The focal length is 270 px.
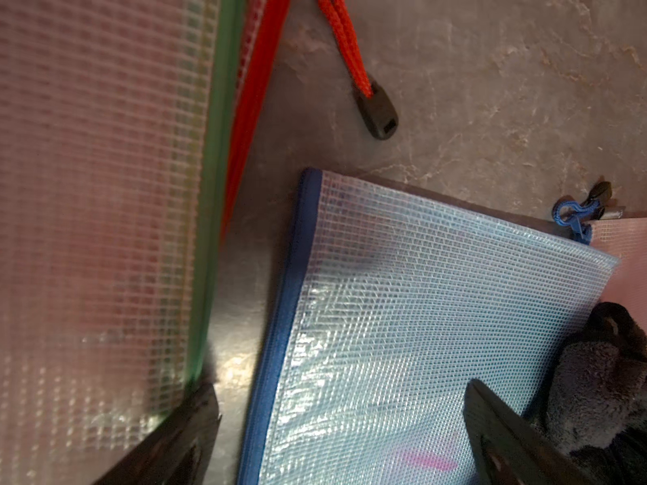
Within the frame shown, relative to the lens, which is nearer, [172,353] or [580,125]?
[172,353]

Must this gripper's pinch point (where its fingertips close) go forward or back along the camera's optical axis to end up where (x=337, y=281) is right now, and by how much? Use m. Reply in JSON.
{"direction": "forward", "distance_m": 0.019}

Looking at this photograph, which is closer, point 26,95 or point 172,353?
point 26,95

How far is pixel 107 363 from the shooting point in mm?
88

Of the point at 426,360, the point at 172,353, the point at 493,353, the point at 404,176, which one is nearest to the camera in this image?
the point at 172,353

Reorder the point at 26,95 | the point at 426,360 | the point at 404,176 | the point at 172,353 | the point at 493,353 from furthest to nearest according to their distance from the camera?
1. the point at 493,353
2. the point at 426,360
3. the point at 404,176
4. the point at 172,353
5. the point at 26,95

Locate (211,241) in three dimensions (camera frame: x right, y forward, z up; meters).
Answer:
(-0.036, 0.090, 0.000)

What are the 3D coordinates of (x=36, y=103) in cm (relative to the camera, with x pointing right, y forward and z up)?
(-6.8, 6.9, 3.1)

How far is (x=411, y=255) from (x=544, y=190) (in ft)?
0.341

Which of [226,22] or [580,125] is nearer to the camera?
[226,22]

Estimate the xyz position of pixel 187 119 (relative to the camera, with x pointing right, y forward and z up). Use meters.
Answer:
(-0.039, 0.080, 0.033)

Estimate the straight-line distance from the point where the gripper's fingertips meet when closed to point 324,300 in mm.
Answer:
34

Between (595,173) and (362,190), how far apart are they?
18.5cm

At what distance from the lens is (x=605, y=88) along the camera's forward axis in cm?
15.8

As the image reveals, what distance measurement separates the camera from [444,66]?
11.3cm

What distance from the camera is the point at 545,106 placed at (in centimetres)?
14.2

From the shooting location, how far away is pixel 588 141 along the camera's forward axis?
16.3 centimetres

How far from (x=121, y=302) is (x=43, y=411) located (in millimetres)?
36

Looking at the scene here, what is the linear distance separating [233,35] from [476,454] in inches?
5.52

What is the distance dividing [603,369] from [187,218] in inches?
10.01

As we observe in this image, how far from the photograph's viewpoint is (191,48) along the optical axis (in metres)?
0.076

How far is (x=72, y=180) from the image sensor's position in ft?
0.246

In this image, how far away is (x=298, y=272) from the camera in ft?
0.348

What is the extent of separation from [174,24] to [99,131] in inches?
1.28

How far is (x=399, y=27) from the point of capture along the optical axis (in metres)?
0.102

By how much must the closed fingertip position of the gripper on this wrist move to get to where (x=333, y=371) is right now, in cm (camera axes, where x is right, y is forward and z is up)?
(-0.2, 2.9, -0.5)

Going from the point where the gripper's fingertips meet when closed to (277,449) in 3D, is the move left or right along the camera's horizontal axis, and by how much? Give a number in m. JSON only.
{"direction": "left", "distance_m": 0.027}
